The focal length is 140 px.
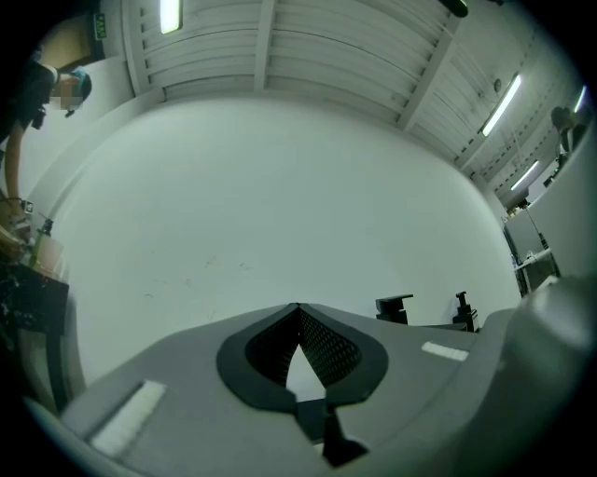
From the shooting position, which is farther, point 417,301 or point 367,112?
point 367,112

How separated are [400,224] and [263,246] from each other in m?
0.427

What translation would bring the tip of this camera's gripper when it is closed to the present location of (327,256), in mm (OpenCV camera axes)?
(55, -8, 195)

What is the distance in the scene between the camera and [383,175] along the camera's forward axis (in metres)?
0.528

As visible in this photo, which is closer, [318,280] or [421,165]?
[318,280]

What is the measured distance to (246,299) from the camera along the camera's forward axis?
0.770 feet

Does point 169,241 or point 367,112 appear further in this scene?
point 367,112

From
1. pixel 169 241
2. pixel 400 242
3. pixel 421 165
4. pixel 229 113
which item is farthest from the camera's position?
pixel 421 165

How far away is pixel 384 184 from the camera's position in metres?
0.490

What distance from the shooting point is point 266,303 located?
0.783 feet

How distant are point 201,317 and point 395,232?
522 millimetres

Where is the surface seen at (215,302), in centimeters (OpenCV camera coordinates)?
(-15.3, 12.0, 22.0)

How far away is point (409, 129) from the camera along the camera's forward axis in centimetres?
149.9

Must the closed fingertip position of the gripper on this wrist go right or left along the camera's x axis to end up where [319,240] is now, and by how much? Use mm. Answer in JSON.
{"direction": "right", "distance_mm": 38}

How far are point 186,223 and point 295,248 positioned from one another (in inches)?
10.37

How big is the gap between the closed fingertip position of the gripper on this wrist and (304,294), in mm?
159

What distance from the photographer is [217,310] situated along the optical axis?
214 mm

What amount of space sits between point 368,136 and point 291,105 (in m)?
0.612

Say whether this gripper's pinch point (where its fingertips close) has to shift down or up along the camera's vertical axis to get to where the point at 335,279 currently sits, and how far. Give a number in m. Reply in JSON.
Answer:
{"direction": "down", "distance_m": 0.037}

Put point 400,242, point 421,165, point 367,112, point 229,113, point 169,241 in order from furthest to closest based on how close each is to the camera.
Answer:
point 367,112
point 421,165
point 229,113
point 400,242
point 169,241

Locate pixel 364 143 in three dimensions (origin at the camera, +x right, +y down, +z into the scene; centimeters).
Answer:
(36.2, -51.9, 66.4)

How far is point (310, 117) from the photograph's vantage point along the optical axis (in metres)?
0.726

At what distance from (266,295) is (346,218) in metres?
0.274

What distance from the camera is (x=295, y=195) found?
374 millimetres

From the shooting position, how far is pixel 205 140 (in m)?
0.450

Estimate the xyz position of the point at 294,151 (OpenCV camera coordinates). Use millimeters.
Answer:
(-19, -323, 486)

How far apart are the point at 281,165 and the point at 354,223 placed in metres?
0.293
